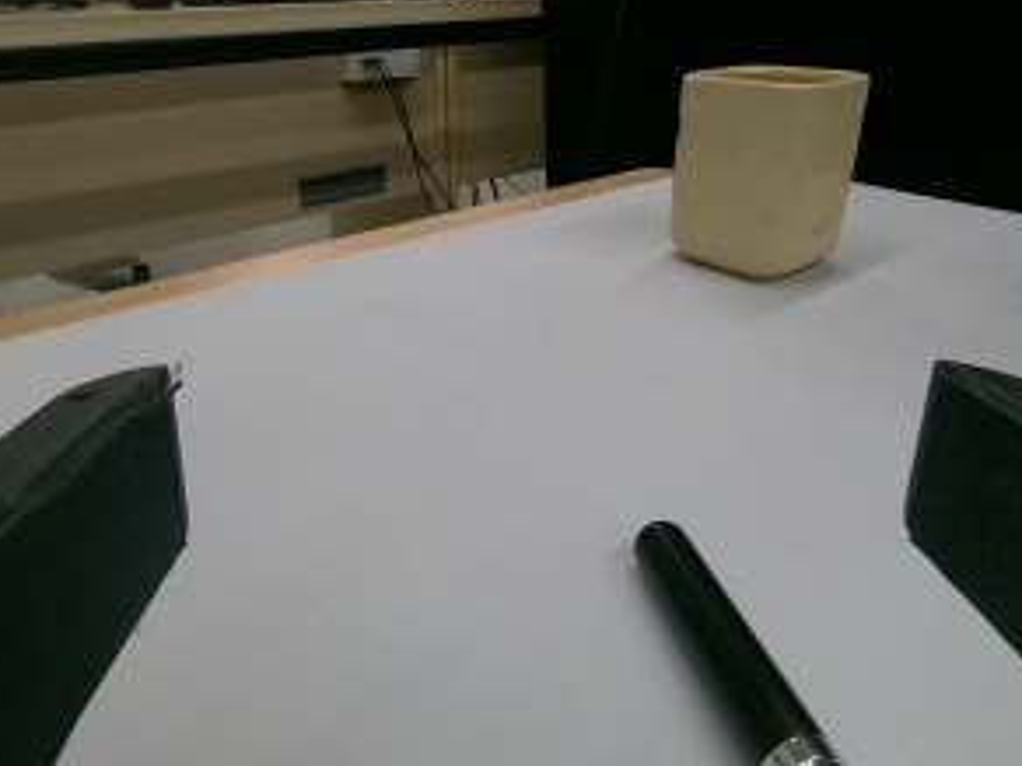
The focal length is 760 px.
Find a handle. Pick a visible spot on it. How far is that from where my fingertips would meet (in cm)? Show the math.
Where the fingertips would meet: at (528, 397), depth ≈ 11.4 cm
Handle: at (726, 645), depth ≈ 18.3 cm
Ahead = object depth - fingertip depth = 18.3 - 11.4 = 6.9 cm
Right of the fingertips ≈ 5.4 cm
Down from the fingertips ≈ 6.5 cm
Total distance = sqrt(ahead^2 + right^2 + down^2) = sqrt(6.9^2 + 5.4^2 + 6.5^2) = 10.9 cm
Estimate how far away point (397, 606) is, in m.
0.22
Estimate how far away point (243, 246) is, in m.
2.04
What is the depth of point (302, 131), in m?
1.55
